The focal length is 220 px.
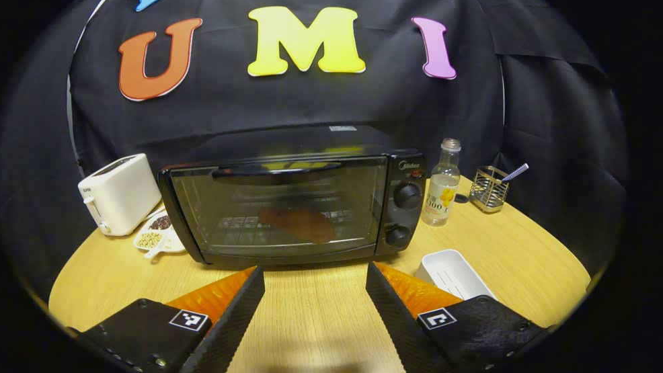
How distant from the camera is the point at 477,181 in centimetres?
45.1

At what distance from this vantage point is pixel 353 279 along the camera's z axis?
28.1 centimetres

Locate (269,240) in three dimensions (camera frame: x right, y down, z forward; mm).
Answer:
(-80, 81, 263)

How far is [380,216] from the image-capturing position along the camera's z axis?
0.857 feet

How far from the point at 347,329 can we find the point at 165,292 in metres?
0.27

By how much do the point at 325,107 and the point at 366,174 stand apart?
0.39m

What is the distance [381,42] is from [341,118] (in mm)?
312

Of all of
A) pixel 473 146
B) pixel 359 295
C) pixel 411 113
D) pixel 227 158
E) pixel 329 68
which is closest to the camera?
pixel 227 158

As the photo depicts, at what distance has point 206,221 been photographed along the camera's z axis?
9.29 inches

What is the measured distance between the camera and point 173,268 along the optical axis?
26.5cm

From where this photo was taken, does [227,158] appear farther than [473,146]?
No

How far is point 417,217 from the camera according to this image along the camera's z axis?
0.871 ft

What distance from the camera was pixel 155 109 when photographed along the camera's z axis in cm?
42.6

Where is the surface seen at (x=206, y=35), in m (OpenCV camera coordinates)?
(-0.345, -0.484, 0.383)

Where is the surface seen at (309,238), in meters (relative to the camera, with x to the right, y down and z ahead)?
(-0.027, 0.076, 0.267)

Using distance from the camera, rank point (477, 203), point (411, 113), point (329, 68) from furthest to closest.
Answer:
point (411, 113), point (329, 68), point (477, 203)

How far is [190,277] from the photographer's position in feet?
0.84

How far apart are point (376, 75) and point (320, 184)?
0.50m

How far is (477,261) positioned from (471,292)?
0.10 metres

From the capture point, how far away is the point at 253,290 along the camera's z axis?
0.382 feet

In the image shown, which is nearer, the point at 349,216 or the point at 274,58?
the point at 349,216

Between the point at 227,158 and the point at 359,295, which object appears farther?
the point at 359,295

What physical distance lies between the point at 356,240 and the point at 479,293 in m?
0.20
